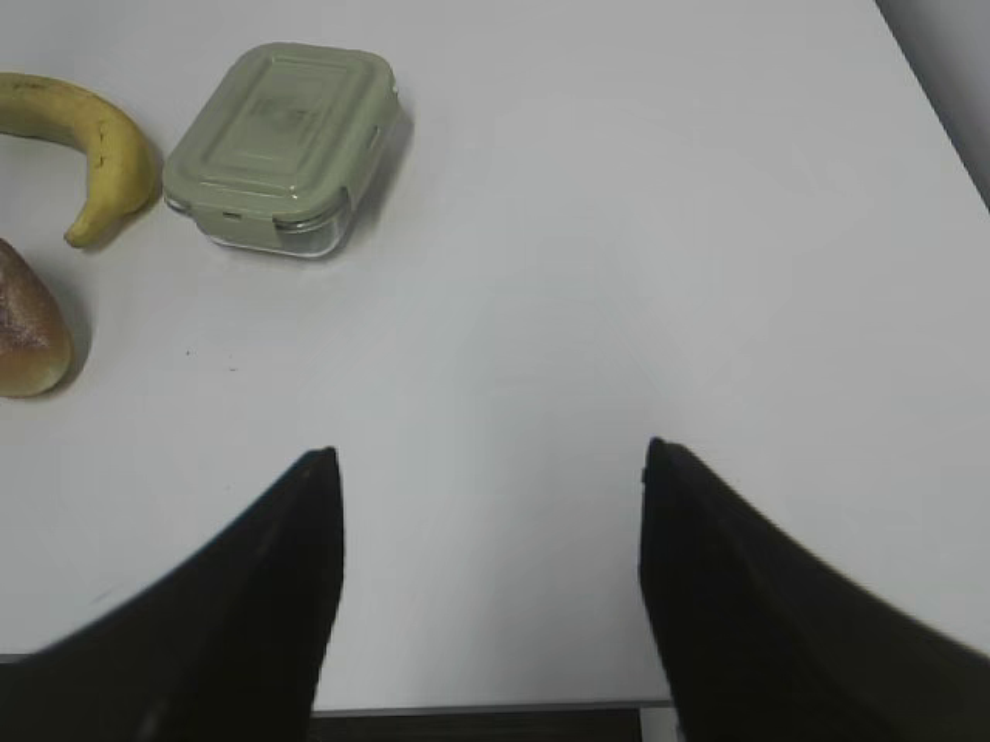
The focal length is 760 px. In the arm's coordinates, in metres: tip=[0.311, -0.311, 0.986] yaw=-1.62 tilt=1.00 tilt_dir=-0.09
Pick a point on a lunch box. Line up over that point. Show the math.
Lunch box: pixel (280, 139)
Spot straight below the gripper: (455, 701)
Gap right in the image: about -0.096 m
Gap up in the image: about 0.269 m
Image right, in the arm's axes = (cos(yaw), sin(yaw)) = (cos(-1.62), sin(-1.62)) = (-0.049, -0.999)
Image up, in the arm's axes = (-sin(yaw), cos(yaw)) = (0.999, -0.049)
Move = gap right * image right + gap up * image up = -0.096 * (-0.049, -0.999) + 0.269 * (0.999, -0.049) = (0.273, 0.083) m
New position = tip + move = (0.311, -0.311) + (0.273, 0.083) = (0.584, -0.228) m
Length of the move = sqrt(0.273^2 + 0.083^2) = 0.285 m
Already lined up (within 0.02 m)? 0.285 >= 0.02, so no
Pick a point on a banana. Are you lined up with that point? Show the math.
Banana: pixel (95, 146)
Spot straight below the gripper: (455, 701)
Gap right in the image: about -0.209 m
Gap up in the image: about 0.292 m
Image right, in the arm's axes = (cos(yaw), sin(yaw)) = (cos(-1.62), sin(-1.62)) = (-0.049, -0.999)
Image up, in the arm's axes = (-sin(yaw), cos(yaw)) = (0.999, -0.049)
Move = gap right * image right + gap up * image up = -0.209 * (-0.049, -0.999) + 0.292 * (0.999, -0.049) = (0.302, 0.194) m
New position = tip + move = (0.311, -0.311) + (0.302, 0.194) = (0.613, -0.117) m
Length of the move = sqrt(0.302^2 + 0.194^2) = 0.359 m
Lined up (within 0.02 m)? 0.359 >= 0.02, so no
